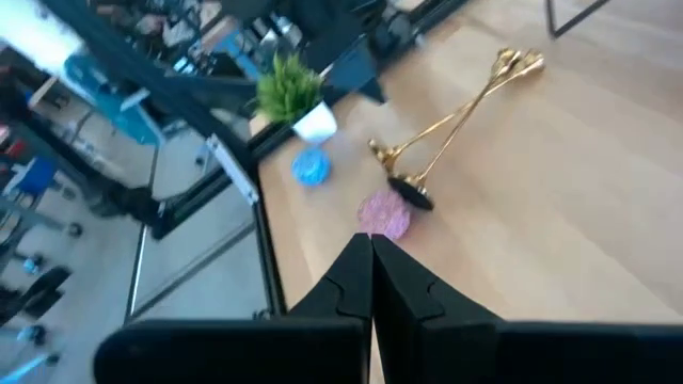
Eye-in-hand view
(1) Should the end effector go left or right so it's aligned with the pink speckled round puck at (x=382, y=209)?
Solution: The pink speckled round puck at (x=382, y=209)? right.
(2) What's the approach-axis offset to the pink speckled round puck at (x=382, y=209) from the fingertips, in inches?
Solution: Estimated 11.3 inches.
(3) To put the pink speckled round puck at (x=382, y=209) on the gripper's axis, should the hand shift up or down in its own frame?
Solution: Shift down.
